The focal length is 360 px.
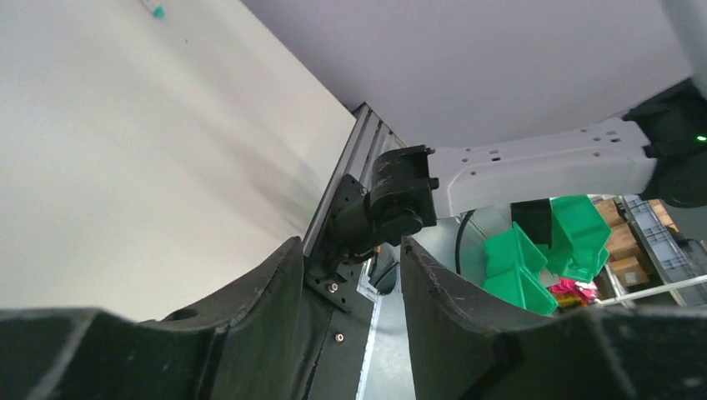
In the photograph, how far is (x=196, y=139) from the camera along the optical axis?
375 mm

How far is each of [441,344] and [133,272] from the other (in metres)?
0.278

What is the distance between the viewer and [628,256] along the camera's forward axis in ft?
12.037

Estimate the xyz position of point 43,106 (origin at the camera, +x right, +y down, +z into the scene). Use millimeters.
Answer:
(-250, -76, 285)

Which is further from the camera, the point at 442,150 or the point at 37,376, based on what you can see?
the point at 442,150

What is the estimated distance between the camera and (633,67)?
0.560m

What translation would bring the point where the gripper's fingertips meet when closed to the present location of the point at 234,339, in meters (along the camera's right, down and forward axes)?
(-0.020, 0.007, -0.085)

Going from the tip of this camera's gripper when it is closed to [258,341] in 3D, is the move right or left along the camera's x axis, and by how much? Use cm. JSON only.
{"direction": "left", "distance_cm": 2.0}

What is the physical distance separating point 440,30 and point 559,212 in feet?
1.647

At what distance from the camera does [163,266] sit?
29.6 centimetres

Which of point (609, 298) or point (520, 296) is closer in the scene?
point (520, 296)

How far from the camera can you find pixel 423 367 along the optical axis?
3.89 inches

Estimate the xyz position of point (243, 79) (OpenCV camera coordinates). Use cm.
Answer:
(-14.8, -16.1, 47.3)

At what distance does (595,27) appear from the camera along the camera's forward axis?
534 mm

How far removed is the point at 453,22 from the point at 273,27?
30.7 cm

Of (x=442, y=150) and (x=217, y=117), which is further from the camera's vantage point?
(x=217, y=117)

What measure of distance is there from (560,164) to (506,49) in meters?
0.334

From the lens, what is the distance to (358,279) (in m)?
0.442

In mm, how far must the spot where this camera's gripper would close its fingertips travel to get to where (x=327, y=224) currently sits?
297

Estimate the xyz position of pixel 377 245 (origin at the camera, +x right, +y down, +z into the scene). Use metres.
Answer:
(0.026, 0.052, 0.421)

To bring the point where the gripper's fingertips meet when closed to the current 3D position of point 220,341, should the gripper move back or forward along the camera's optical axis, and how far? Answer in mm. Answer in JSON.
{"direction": "back", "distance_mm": 92}

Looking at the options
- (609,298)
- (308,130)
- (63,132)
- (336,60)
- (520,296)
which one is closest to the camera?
(63,132)

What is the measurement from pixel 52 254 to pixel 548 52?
0.670 meters

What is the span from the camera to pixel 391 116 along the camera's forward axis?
0.696m

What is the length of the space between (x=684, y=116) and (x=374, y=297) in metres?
0.362

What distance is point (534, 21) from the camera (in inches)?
21.43

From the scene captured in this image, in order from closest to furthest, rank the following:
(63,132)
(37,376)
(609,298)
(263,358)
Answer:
(37,376)
(263,358)
(63,132)
(609,298)
